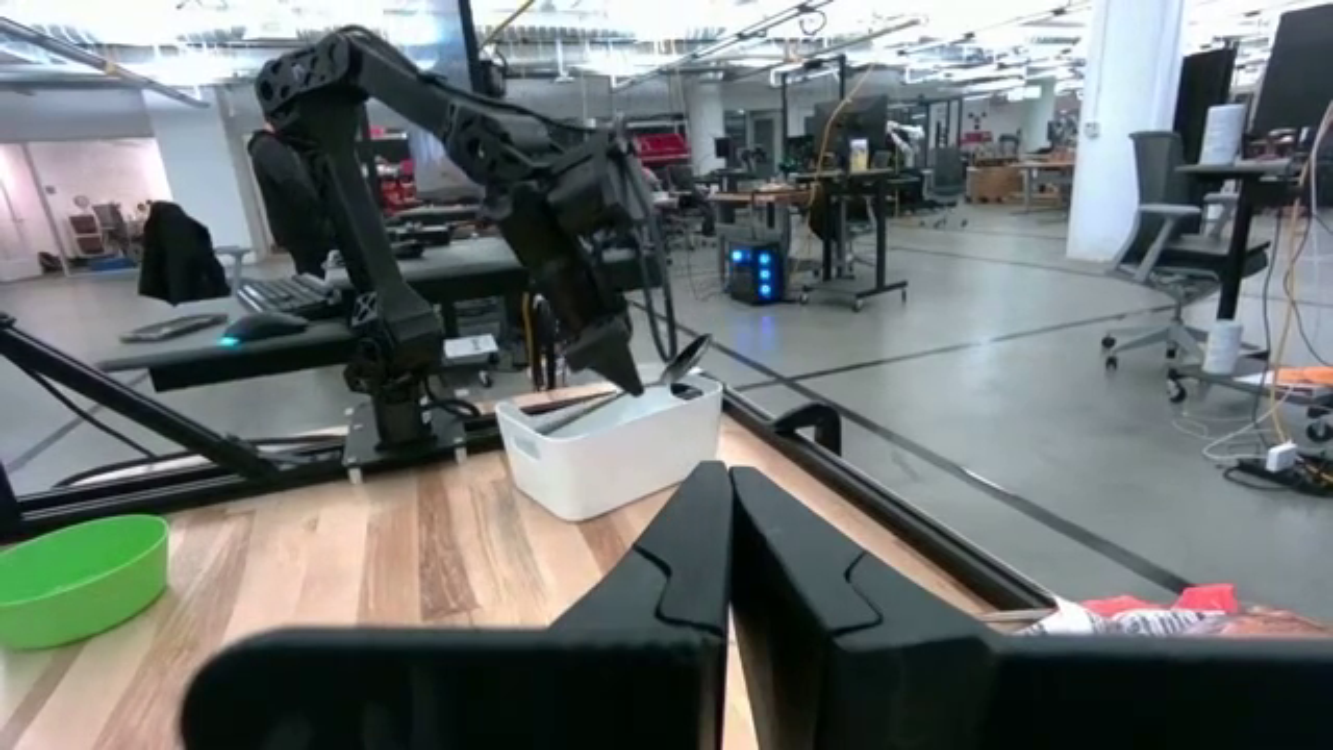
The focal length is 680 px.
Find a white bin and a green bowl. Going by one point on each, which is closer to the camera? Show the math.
White bin: pixel (632, 448), depth ≈ 59.5 cm
Green bowl: pixel (117, 582), depth ≈ 47.6 cm
Comparison: 47.6 < 59.5
Closer to the camera: green bowl
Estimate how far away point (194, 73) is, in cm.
458.7
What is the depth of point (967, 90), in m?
5.76
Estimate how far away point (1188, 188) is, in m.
2.99
